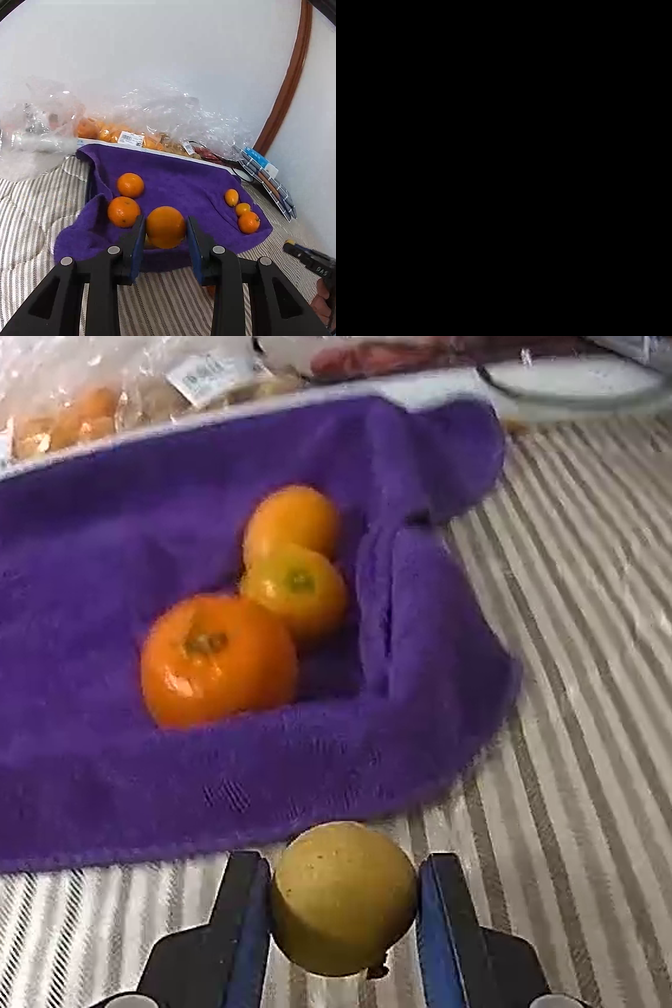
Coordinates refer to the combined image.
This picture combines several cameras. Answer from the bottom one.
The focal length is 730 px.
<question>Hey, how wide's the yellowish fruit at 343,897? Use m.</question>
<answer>Maybe 0.023 meters.</answer>
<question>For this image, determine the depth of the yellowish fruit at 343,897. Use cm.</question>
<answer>Roughly 10.9 centimeters from the viewpoint.</answer>
